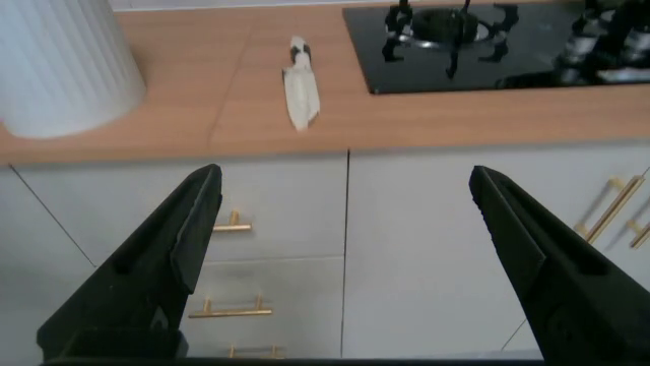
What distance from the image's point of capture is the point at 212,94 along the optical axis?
0.44 metres

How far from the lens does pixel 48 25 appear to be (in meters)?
0.31

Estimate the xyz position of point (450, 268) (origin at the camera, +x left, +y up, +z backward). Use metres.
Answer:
(-0.231, -0.156, -0.598)

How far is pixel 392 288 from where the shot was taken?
0.64 m

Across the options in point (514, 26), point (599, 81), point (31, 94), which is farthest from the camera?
point (514, 26)

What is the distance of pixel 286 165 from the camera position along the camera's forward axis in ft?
1.28

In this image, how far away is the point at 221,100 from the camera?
1.381 ft

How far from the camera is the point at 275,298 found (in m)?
0.64

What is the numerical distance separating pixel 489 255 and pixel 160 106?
0.56 meters

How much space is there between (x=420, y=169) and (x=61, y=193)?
451 millimetres

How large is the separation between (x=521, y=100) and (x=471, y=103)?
69 mm

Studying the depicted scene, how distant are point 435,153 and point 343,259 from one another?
25.5 cm

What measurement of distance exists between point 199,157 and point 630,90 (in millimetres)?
556

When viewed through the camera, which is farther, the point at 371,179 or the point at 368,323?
the point at 368,323

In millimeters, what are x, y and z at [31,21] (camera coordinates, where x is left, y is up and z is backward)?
(270, 150, -301)

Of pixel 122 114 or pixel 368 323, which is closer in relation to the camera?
pixel 122 114

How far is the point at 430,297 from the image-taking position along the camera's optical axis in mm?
677

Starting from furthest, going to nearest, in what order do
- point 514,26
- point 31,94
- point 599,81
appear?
point 514,26 → point 599,81 → point 31,94

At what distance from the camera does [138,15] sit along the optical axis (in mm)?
761

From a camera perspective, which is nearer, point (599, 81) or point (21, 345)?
point (599, 81)

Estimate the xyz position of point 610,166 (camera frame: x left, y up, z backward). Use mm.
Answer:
(-370, 22, -417)

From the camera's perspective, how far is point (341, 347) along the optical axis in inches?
34.05

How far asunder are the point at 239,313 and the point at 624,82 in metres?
0.72
